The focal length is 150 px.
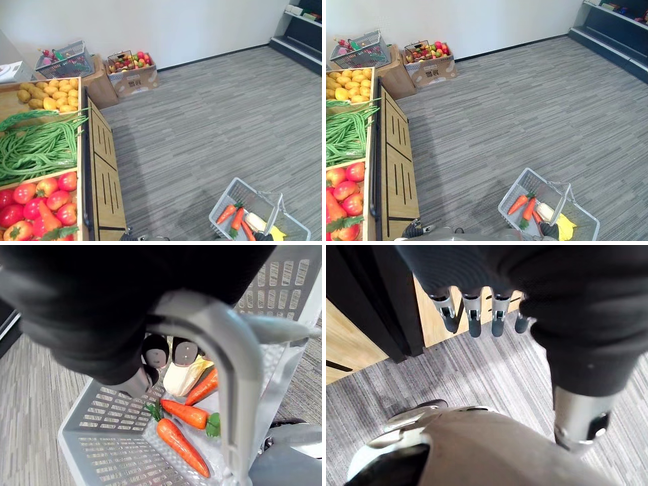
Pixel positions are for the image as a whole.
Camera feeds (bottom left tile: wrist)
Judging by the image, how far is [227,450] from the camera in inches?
3.14

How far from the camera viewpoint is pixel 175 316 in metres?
0.056

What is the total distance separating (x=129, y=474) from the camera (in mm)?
238

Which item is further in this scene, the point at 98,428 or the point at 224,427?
the point at 98,428

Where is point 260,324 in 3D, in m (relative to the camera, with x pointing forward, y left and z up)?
(0.060, -0.041, 0.019)

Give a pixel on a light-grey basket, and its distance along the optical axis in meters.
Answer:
(115, 460), 0.243 meters

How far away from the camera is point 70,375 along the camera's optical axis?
0.892 metres

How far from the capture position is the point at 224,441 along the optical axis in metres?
0.077

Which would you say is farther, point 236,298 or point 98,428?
point 98,428

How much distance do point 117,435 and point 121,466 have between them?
0.072 metres

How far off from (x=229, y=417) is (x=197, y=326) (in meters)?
0.042

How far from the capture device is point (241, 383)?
5.6 cm

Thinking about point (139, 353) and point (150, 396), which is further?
point (150, 396)

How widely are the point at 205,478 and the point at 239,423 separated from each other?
0.291 m

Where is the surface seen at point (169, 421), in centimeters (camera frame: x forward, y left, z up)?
(34.0, -2.8, -11.5)

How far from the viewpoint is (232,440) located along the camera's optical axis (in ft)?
0.239

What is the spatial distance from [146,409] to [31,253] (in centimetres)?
34.1

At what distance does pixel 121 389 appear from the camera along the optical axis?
3.72 inches
